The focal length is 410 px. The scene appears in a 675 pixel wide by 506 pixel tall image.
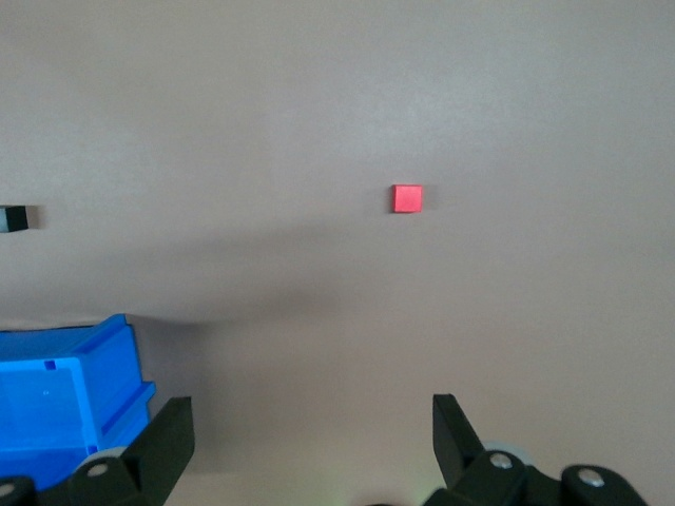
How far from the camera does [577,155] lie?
54.3cm

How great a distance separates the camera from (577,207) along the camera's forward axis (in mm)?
557

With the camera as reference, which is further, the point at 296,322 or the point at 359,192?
the point at 296,322

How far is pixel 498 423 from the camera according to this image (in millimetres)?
633

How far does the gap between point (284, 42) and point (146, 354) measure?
0.498 metres

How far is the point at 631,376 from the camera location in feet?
1.997

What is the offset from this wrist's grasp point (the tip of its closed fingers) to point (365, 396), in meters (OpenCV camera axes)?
(0.050, 0.161, 0.468)

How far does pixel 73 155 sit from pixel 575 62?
0.686 m

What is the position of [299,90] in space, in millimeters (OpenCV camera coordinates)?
(-54, -217, 537)

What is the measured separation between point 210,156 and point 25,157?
26.5cm

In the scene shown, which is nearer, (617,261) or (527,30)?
(527,30)

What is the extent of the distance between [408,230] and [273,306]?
0.226 meters

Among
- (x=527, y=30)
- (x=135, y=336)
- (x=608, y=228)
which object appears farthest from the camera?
(x=135, y=336)

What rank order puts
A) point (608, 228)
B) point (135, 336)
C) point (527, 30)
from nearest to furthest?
point (527, 30), point (608, 228), point (135, 336)

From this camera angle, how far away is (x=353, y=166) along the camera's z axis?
55.6cm

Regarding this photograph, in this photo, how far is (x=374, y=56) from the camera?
525mm

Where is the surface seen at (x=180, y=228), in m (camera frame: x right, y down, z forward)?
(-0.229, -0.038, 0.584)

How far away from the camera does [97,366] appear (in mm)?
520

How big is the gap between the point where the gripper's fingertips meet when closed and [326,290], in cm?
43.3

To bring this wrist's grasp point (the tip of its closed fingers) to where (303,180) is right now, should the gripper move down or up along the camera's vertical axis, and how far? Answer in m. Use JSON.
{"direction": "up", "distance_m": 0.162}

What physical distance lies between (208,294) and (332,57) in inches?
14.73

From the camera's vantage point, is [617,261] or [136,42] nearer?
[136,42]

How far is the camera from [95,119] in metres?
0.555

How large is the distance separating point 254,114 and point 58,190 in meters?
0.305

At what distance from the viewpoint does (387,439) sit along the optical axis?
646 mm

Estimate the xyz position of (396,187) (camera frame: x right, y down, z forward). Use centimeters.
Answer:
(7.4, -9.0, 54.2)

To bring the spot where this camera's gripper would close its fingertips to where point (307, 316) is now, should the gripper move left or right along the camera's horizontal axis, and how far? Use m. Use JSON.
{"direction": "left", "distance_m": 0.038}
